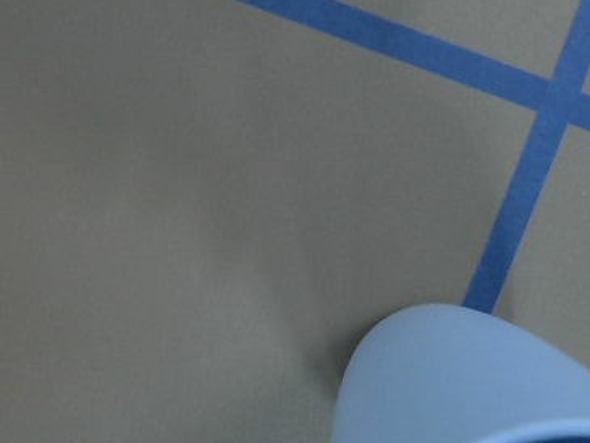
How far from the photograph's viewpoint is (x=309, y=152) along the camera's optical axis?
0.225 m

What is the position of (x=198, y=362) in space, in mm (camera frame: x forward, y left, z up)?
(236, 30, -43)

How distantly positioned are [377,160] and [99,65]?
8.7 centimetres

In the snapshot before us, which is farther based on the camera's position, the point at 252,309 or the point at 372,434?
the point at 252,309

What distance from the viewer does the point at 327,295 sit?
9.18 inches

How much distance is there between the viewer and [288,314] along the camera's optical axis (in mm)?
234

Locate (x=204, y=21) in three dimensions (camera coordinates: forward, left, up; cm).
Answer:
(21.7, 2.6, 5.8)

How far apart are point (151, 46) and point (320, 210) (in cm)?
7.0

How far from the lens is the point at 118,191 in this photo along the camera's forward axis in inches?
8.88

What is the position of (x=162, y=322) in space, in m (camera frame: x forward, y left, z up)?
(0.234, 0.040, -0.031)

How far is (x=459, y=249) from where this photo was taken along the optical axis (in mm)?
232

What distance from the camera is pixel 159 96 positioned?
22.0 cm

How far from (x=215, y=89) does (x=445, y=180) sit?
2.92 inches

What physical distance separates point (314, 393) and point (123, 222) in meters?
0.079

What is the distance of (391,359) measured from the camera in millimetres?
203

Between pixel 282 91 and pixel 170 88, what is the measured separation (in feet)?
0.108

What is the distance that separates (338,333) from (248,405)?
0.036 metres

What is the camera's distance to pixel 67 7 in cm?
21.5

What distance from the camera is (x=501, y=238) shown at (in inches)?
9.10

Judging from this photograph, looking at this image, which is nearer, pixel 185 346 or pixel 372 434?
pixel 372 434

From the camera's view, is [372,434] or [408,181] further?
[408,181]
